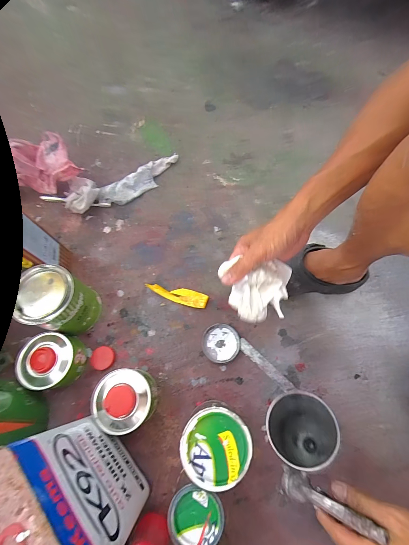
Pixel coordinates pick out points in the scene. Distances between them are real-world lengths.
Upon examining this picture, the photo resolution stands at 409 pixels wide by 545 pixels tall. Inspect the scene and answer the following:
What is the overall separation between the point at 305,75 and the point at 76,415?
1.167 metres

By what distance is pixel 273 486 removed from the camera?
439 millimetres

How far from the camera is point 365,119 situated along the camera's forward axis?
12.39 inches

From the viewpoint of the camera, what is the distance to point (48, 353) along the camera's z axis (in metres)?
0.473

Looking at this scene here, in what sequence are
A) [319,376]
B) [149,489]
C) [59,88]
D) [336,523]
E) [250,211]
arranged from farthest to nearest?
[59,88] → [250,211] → [319,376] → [149,489] → [336,523]

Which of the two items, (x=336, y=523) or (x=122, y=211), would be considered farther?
(x=122, y=211)

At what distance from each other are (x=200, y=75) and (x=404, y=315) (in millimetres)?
939

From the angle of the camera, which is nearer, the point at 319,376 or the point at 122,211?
the point at 319,376

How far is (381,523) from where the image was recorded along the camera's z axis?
11.41 inches

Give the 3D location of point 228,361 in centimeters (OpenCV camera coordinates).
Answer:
(4.9, 18.0, 51.3)

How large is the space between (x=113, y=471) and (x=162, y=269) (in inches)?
14.90

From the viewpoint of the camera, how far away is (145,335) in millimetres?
540

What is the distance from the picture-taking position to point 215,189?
2.210 feet

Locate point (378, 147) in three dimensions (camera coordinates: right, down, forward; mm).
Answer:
(215, -155, 314)

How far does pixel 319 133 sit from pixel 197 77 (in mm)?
461

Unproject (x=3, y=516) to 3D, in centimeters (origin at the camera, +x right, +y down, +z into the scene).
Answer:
(-18.9, 23.0, 23.9)

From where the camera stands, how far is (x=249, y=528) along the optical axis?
0.421 meters

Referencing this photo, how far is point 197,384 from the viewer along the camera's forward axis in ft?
1.650

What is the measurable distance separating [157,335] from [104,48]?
104.2 cm

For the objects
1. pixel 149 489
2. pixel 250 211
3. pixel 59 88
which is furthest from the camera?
pixel 59 88

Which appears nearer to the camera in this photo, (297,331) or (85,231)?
(297,331)

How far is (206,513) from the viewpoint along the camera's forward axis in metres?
0.354

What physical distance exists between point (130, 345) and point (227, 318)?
216 mm
